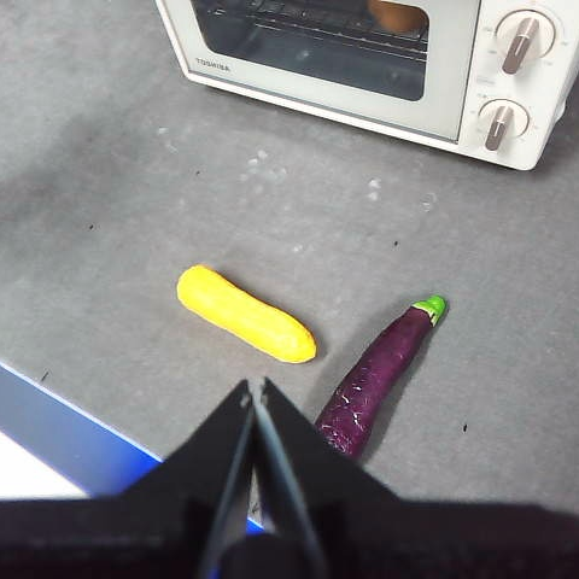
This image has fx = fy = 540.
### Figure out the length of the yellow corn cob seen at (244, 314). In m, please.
0.130

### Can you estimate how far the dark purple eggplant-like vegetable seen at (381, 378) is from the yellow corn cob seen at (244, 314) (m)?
0.116

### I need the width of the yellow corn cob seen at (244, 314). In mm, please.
34

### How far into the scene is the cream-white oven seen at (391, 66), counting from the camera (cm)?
43.5

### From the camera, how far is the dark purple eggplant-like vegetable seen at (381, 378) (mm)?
387

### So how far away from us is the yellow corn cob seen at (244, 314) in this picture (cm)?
42.9

